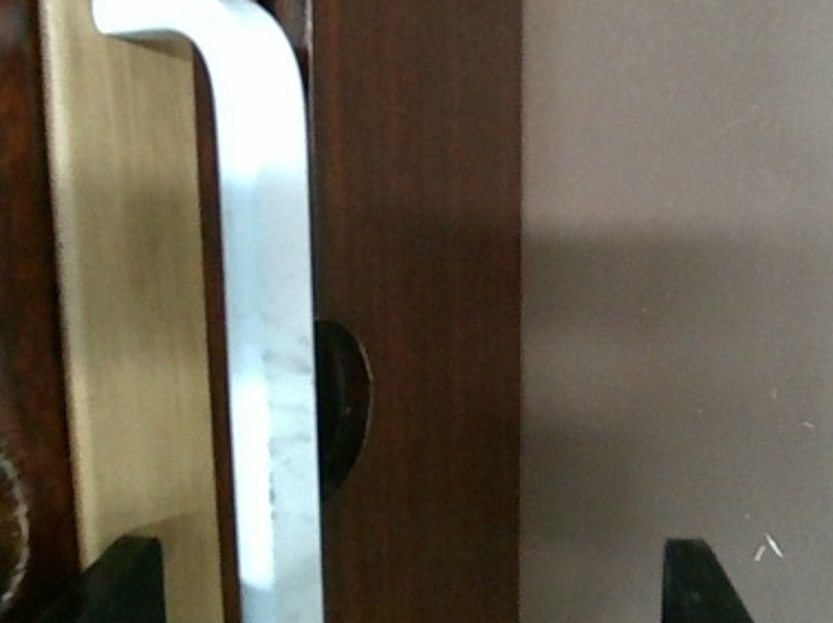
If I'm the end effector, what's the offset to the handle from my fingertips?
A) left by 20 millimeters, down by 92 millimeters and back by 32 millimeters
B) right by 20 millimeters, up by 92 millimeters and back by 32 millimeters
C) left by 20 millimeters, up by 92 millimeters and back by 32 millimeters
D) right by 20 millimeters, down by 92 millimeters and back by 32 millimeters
C
